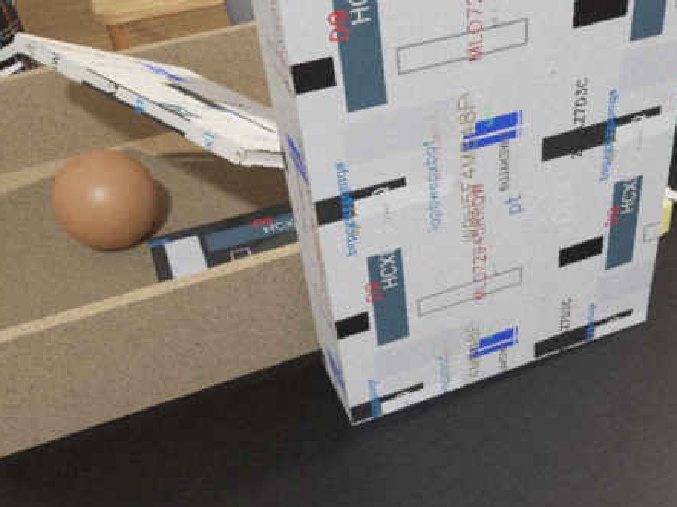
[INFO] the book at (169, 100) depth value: 20.7 in.
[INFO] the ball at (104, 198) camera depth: 22.5 in.
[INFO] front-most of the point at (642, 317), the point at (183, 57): The point at (642, 317).
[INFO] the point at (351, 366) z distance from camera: 17.4 in.
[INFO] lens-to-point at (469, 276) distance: 17.0 in.
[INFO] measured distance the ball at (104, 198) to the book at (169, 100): 3.4 in.
